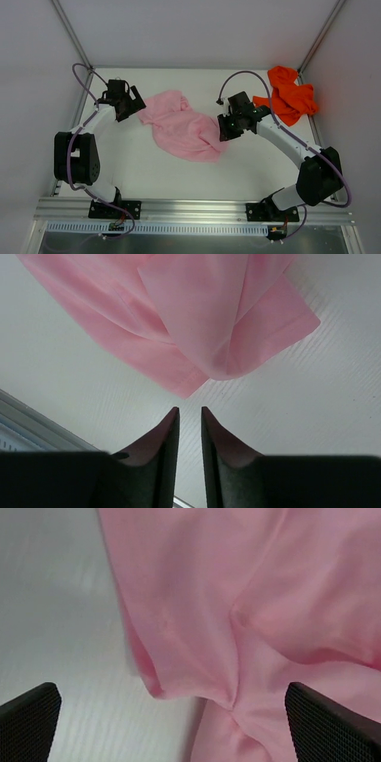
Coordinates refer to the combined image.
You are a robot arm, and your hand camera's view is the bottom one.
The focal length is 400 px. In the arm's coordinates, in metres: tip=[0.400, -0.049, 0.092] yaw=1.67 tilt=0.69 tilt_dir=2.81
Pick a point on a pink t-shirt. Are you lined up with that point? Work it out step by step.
Pink t-shirt: at (287, 575)
Spot straight below the gripper: (124, 636)
Offset right in the image ≈ 0.103 m
Offset up in the image ≈ 0.030 m
Image right, in the arm's axes = (cos(yaw), sin(yaw)) = (cos(1.67), sin(1.67)) = (-0.099, 0.995)
Image up, in the arm's axes = (-sin(yaw), cos(yaw)) = (-0.995, -0.099)
Move = offset right · image right + offset up · image up = 0.103 · (-0.099, 0.995) + 0.030 · (-0.995, -0.099) = (-0.040, 0.100) m
Target = tip + move = (0.400, -0.049) + (-0.040, 0.100) = (0.360, 0.051) m
Distance to move = √((-0.040)² + 0.100²) = 0.108 m
Lined up (within 0.02 m)? 0.108 ≥ 0.02, so no
